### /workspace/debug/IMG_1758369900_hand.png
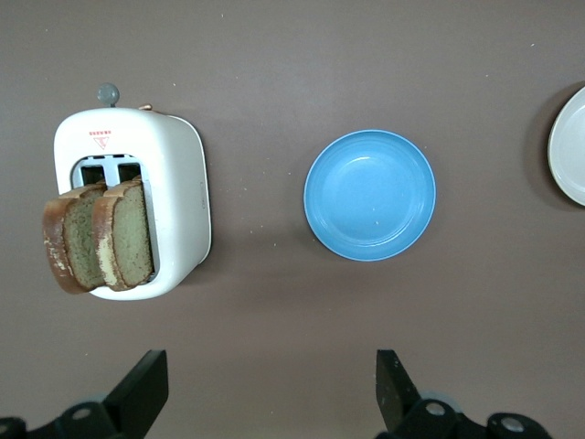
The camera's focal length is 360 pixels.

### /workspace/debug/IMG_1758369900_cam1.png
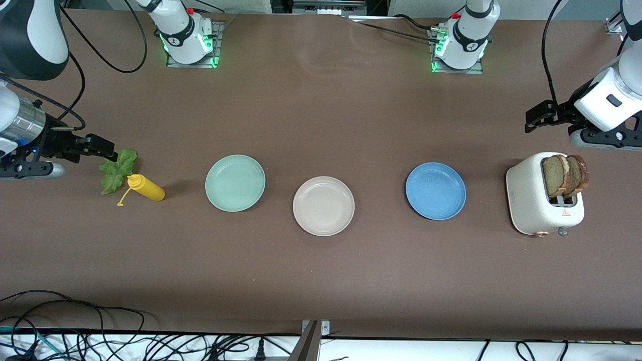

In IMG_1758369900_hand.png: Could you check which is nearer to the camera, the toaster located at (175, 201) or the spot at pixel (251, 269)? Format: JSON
{"estimate": "toaster located at (175, 201)"}

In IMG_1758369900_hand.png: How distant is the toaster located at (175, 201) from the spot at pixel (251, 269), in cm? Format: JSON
{"estimate_cm": 20.6}

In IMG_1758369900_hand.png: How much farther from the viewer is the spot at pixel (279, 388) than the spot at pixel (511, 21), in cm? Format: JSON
{"estimate_cm": 11.4}

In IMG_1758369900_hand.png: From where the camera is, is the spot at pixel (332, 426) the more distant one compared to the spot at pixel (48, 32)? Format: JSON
{"estimate": true}

